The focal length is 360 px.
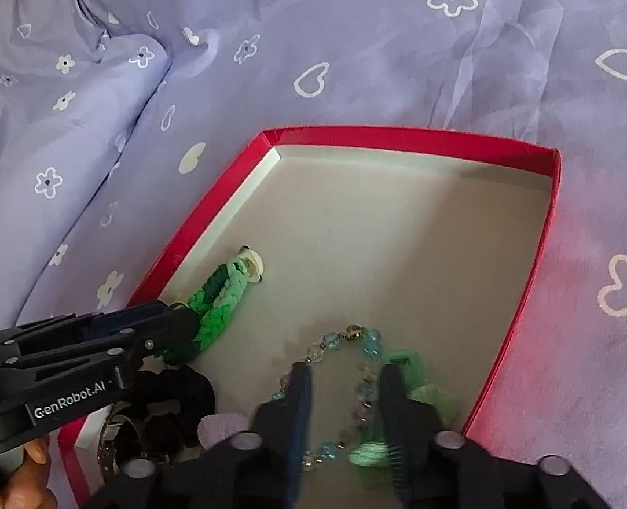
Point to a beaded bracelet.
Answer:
(332, 342)

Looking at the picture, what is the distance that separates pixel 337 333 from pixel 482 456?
0.098 m

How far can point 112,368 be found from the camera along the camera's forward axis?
12.4cm

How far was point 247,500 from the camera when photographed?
6.4cm

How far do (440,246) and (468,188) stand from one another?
39 millimetres

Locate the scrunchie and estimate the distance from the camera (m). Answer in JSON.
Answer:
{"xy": [175, 394], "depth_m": 0.165}

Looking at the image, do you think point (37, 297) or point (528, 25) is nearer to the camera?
point (528, 25)

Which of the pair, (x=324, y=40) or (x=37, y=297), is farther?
(x=37, y=297)

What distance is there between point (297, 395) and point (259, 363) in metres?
0.079

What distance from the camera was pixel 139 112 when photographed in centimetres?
50.5

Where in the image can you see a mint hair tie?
(413, 376)

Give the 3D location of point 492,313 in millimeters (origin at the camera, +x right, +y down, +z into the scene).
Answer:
(72, 23, 130)

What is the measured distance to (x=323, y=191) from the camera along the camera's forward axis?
0.225 m

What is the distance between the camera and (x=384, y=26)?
0.839 ft

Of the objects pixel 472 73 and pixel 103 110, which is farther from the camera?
pixel 103 110

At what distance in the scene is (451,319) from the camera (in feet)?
0.453

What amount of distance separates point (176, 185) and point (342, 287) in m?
0.229

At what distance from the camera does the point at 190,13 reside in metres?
0.396

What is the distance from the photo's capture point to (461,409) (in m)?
0.115

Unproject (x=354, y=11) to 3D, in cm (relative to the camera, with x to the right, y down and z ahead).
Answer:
(3.4, -22.8, 27.6)
